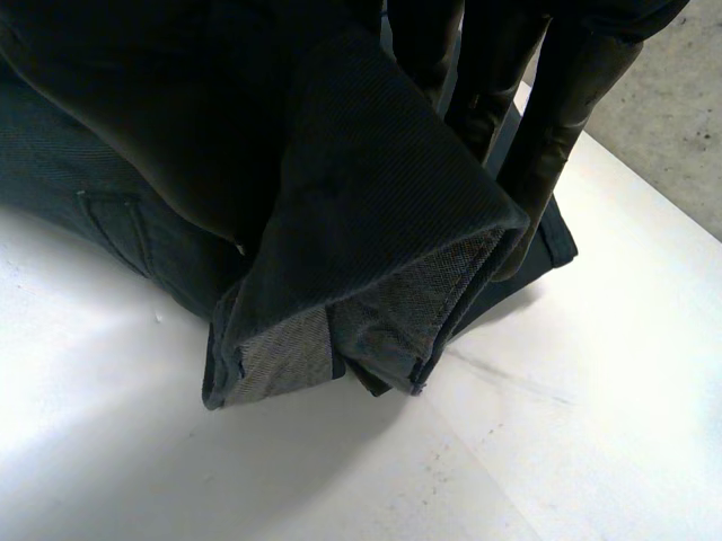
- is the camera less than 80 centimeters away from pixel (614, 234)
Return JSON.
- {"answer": true}
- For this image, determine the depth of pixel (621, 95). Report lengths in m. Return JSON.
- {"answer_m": 0.569}
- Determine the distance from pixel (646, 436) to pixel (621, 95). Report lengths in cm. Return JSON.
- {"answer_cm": 49.7}
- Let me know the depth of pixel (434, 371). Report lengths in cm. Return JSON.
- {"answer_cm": 20.0}
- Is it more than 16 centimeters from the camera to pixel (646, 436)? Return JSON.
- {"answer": true}
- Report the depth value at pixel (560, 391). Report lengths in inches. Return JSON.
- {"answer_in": 8.9}
